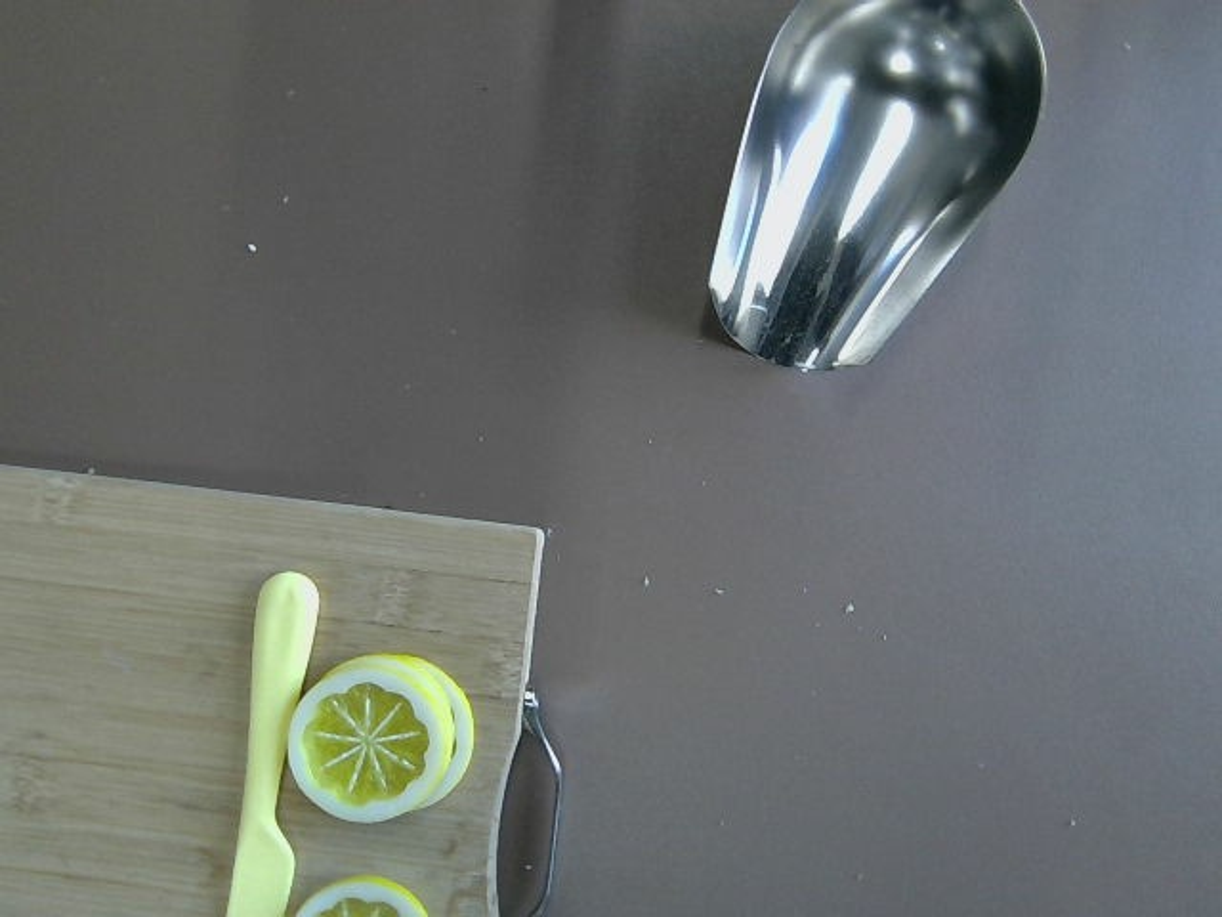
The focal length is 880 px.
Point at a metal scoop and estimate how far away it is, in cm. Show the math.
Position in the image: (892, 115)
Edges: (743, 138), (983, 206)
Size in the image = sqrt((983 - 743)^2 + (206 - 138)^2) = 249 px
True size ≈ 8.9 cm
Depth = focal length * true size / size in the image = 880 * 8.9 / 249 = 31.5 cm
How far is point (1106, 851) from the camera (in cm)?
34.3
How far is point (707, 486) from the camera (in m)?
0.346
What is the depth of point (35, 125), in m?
0.352
